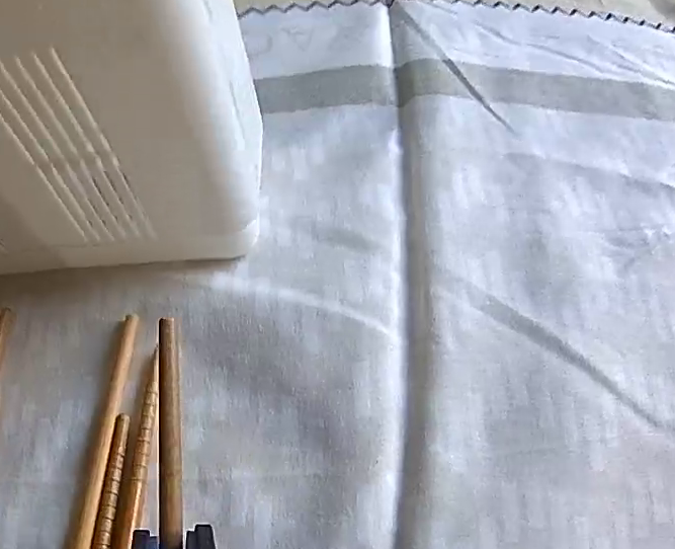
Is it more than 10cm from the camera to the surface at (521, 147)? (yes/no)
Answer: Yes.
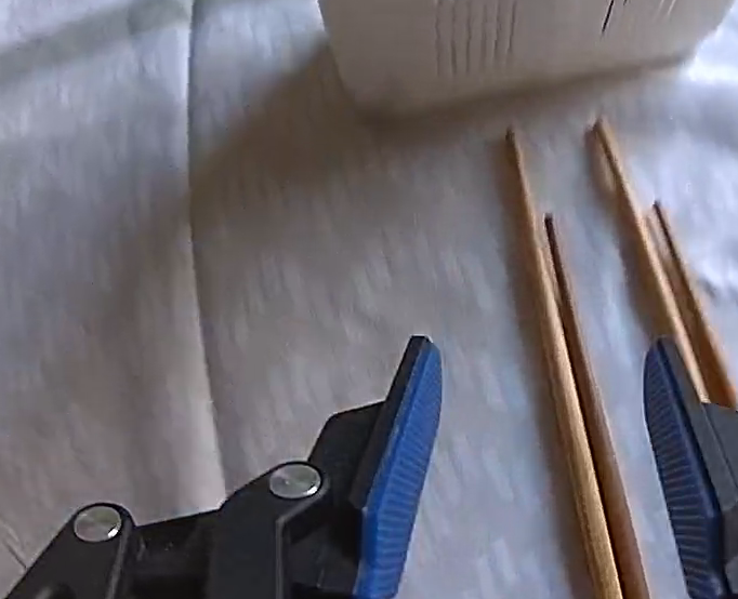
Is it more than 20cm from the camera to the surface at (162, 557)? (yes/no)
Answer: No.
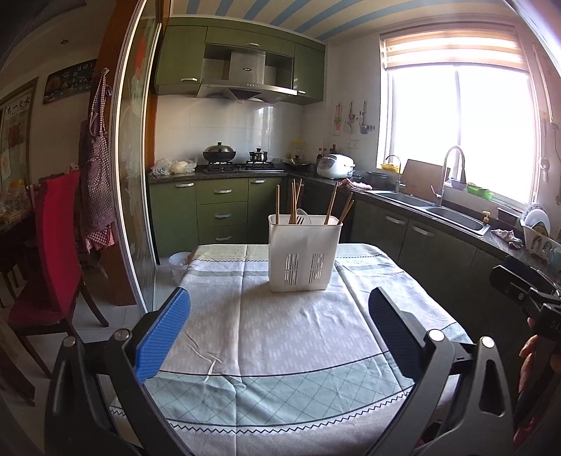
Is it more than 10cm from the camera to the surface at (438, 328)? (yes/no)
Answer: Yes.
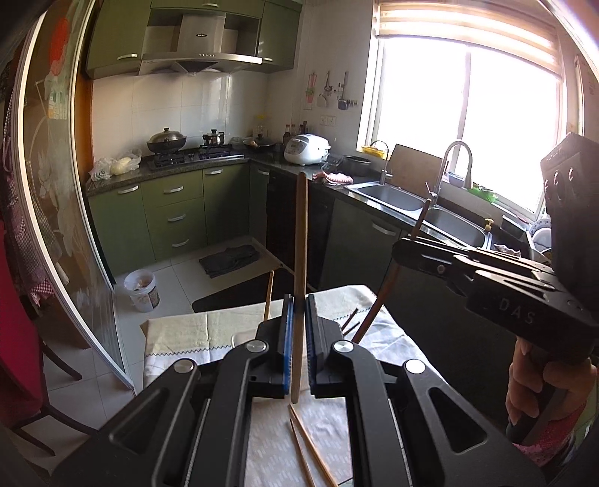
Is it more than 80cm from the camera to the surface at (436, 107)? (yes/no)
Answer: Yes.
